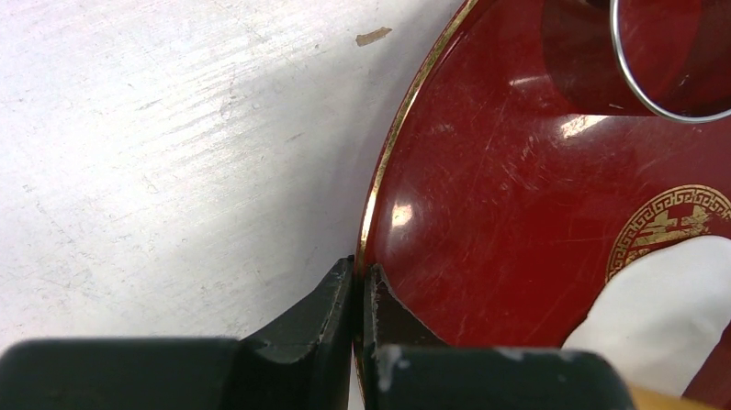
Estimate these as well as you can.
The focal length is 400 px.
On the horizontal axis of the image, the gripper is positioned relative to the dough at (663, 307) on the left.
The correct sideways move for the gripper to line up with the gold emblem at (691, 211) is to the right.
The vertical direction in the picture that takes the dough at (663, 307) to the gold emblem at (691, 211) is up.
